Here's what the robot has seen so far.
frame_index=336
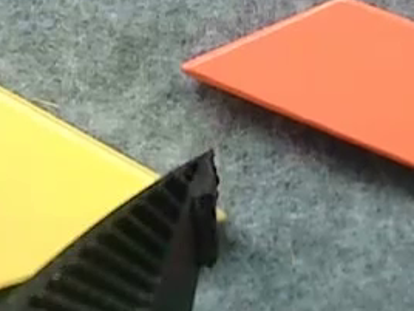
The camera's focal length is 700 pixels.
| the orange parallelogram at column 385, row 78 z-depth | 125 mm |
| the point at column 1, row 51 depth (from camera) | 148 mm |
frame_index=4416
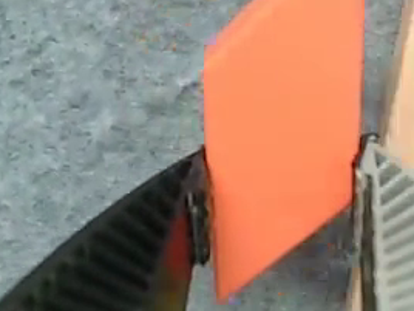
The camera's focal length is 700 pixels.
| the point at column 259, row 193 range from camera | 128 mm |
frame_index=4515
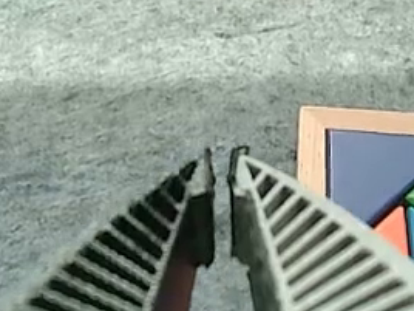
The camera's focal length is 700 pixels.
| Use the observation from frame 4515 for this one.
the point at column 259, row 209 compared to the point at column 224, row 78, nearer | the point at column 259, row 209 |
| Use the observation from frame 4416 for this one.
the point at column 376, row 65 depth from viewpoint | 142 mm |
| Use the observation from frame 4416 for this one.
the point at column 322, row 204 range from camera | 127 mm |
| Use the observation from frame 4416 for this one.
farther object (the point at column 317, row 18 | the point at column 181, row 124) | the point at column 181, row 124 |
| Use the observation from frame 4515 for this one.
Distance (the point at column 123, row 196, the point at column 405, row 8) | 141 mm |
